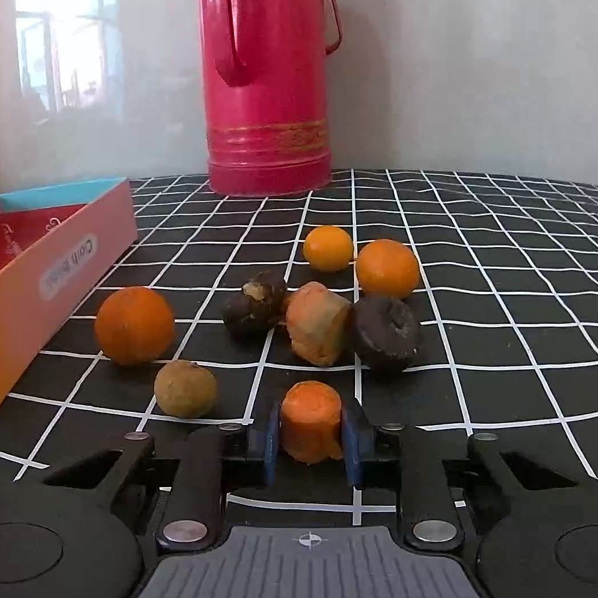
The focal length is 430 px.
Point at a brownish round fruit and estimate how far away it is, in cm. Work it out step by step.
Position in the image: (186, 388)
Opposite edges: (185, 360), (185, 418)
Apparent size = 418 - 360 = 58 px
Real size ~ 2.3 cm
Depth = focal length * real size / apparent size = 430 * 2.3 / 58 = 17.1 cm
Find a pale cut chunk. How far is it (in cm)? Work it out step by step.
Position in the image: (318, 330)
Opposite edges: (310, 363), (322, 284)
Apparent size = sqrt((322 - 310)**2 + (363 - 284)**2) = 80 px
Real size ~ 3.6 cm
Depth = focal length * real size / apparent size = 430 * 3.6 / 80 = 19.4 cm
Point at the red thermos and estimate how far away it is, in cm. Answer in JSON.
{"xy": [269, 56], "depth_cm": 37.0}
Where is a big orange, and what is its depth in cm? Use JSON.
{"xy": [133, 324], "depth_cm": 18.6}
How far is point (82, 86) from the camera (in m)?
0.513
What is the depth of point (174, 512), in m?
0.062
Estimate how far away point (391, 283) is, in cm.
23.3
